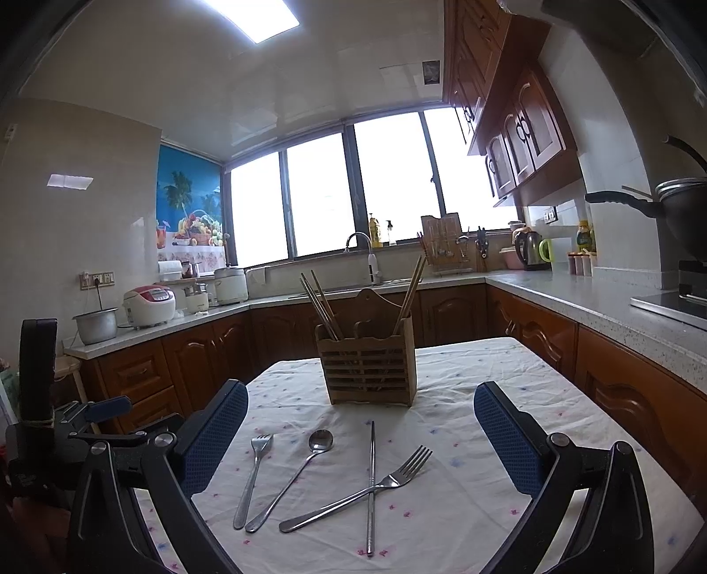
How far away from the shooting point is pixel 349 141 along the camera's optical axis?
81.35 inches

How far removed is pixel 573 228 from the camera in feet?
3.626

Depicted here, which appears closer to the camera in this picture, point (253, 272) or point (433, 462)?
point (433, 462)

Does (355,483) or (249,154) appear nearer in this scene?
(355,483)

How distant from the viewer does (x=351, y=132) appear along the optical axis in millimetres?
2047

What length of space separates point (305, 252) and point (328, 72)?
1.512 m

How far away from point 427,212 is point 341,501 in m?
2.100

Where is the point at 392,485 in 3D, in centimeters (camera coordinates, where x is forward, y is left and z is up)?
(23.2, -3.4, -18.7)

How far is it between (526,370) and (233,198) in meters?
2.799

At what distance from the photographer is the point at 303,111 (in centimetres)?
180.8

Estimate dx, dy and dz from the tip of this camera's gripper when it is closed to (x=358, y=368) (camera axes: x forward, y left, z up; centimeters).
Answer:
(29.2, 0.2, -6.5)

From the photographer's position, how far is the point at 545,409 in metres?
0.291

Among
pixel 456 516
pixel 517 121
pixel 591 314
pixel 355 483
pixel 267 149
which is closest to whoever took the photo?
pixel 456 516

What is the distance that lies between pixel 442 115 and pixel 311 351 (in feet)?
7.084

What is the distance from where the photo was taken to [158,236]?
159.4cm

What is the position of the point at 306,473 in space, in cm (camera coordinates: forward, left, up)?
(26.7, 6.1, -19.7)

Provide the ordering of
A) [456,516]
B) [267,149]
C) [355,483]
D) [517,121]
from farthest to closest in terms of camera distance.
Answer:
[267,149] → [517,121] → [355,483] → [456,516]

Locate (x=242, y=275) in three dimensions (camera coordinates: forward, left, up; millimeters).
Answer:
(1988, 909, 215)

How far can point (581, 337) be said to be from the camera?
1.302 ft

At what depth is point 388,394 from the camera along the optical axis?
0.412m

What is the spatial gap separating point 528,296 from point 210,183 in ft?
8.794

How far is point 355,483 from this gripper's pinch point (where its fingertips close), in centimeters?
19.3

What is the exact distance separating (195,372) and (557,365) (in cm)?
146.7

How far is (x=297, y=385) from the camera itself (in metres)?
0.546

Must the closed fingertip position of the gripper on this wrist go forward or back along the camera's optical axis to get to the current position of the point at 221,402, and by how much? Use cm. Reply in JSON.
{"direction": "back", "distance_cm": 4.1}

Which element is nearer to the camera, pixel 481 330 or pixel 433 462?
pixel 433 462

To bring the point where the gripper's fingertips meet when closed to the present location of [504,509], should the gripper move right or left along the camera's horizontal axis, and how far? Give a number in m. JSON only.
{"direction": "right", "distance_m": 0.127}
